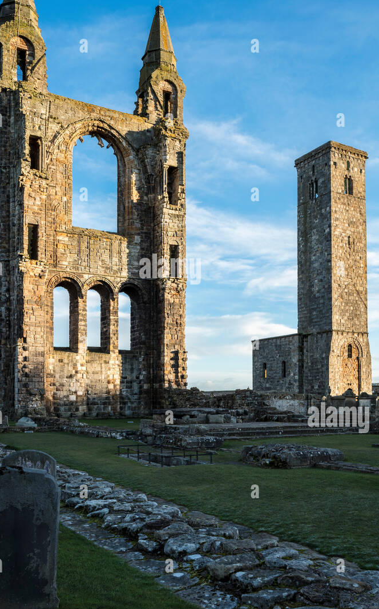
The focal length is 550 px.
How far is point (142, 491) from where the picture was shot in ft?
26.9

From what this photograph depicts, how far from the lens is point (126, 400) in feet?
89.6

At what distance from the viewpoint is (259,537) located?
5.71 metres

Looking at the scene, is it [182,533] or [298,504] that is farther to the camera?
[298,504]

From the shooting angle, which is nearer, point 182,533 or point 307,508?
point 182,533

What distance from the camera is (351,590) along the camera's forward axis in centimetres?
412

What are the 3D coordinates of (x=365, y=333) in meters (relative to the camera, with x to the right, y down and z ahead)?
(12.39, 2.06, 39.50)

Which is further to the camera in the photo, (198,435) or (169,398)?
(169,398)

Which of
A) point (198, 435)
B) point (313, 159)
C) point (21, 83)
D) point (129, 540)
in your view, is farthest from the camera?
point (313, 159)

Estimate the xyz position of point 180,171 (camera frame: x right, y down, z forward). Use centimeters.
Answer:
(-49, -681, 2815)

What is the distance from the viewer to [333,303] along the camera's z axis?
38124 mm

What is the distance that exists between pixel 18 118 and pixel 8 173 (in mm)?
2461

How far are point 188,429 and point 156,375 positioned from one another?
12.0 meters

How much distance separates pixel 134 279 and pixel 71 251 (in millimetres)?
3610

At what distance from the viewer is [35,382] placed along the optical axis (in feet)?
75.7

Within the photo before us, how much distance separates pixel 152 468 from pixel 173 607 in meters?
6.70

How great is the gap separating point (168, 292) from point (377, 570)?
890 inches

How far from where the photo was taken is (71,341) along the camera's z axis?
26.0 m

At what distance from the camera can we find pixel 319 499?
296 inches

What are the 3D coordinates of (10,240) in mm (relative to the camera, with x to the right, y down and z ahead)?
(-7927, -2820, 24210)

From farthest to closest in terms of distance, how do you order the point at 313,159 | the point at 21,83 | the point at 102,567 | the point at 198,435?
the point at 313,159, the point at 21,83, the point at 198,435, the point at 102,567

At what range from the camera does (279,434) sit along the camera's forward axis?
1698 centimetres

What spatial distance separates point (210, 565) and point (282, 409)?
23269 mm
